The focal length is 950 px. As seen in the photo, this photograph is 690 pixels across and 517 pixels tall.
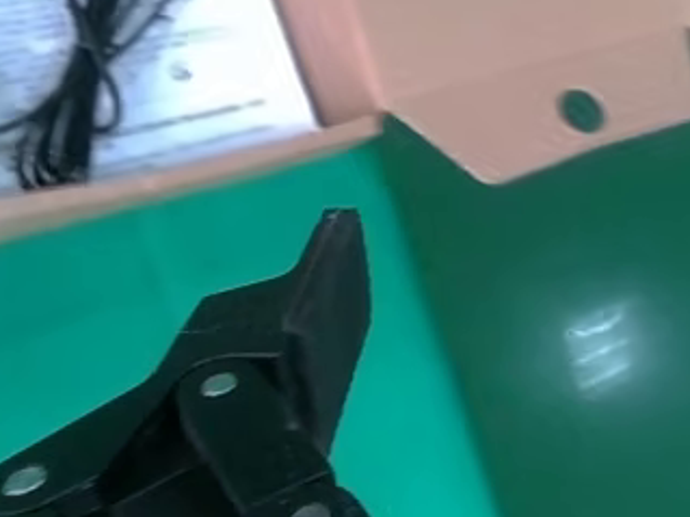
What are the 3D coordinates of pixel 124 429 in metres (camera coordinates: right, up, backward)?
(-0.023, -0.019, -0.113)

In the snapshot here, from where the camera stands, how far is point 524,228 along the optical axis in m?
0.461

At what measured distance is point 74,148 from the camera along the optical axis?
0.379m

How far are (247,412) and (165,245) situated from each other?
0.298 metres

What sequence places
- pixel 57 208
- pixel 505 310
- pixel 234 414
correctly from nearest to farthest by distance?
pixel 234 414
pixel 57 208
pixel 505 310

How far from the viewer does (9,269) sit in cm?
37.9

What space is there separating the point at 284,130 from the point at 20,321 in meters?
0.122

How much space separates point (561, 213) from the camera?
0.470m

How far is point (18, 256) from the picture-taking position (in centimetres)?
38.0

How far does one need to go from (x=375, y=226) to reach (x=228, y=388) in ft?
1.050

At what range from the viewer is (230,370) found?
0.117 metres

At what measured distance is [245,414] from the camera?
0.109 metres

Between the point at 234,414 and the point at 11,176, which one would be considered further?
the point at 11,176

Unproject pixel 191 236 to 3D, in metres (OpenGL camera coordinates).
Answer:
(-0.059, 0.009, -0.404)

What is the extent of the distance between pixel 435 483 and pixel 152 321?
0.137 meters

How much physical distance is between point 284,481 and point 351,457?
1.037 feet

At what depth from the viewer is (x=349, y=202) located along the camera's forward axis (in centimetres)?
42.9

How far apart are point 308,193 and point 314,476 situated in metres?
0.330

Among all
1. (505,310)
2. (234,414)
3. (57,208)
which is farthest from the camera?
(505,310)

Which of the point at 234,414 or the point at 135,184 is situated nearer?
the point at 234,414

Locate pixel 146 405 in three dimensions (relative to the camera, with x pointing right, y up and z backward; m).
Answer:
(-0.022, -0.016, -0.116)

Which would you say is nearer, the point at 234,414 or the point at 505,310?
the point at 234,414

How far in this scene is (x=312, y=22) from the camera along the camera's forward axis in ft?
1.310
